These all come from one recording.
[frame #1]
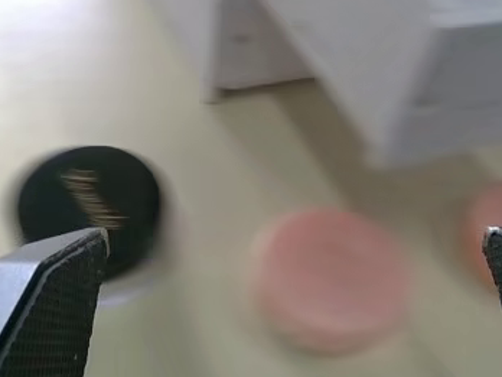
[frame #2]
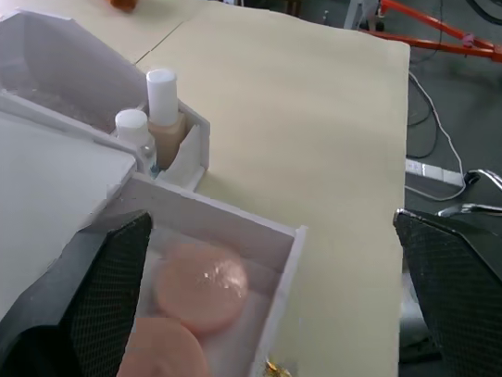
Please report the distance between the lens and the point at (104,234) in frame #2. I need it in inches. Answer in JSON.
{"answer_in": 2.9}
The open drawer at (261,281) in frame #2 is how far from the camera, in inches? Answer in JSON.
{"answer_in": 9.1}
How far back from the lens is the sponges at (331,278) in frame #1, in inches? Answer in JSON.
{"answer_in": 8.0}
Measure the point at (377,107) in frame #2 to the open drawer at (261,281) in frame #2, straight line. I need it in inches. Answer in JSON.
{"answer_in": 14.4}
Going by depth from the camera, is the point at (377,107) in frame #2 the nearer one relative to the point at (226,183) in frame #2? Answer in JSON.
{"answer": false}
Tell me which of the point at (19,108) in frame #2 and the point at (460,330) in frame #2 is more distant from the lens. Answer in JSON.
{"answer": "point at (19,108) in frame #2"}
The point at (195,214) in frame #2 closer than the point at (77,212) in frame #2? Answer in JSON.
{"answer": false}
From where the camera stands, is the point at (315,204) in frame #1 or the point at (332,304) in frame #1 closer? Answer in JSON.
{"answer": "point at (332,304) in frame #1"}
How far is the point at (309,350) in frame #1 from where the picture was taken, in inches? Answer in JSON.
{"answer_in": 7.4}
